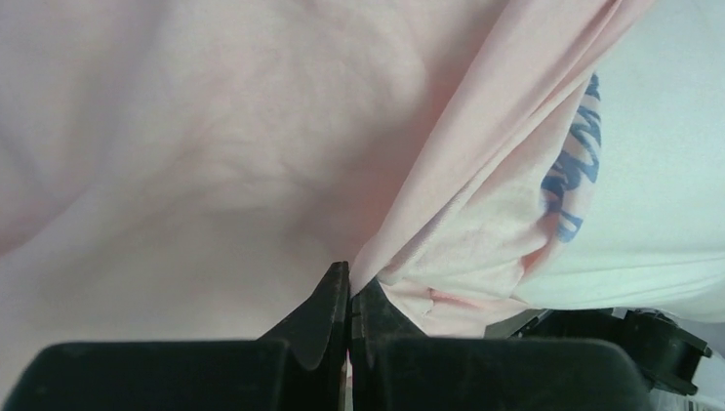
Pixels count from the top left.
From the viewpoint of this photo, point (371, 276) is 0.126 m away.
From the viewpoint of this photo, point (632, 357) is 0.482 m away.
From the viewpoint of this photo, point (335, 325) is 0.086 m away.
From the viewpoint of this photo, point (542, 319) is 0.565 m away.
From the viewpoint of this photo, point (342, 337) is 0.078 m away.
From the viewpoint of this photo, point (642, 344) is 0.484 m away.
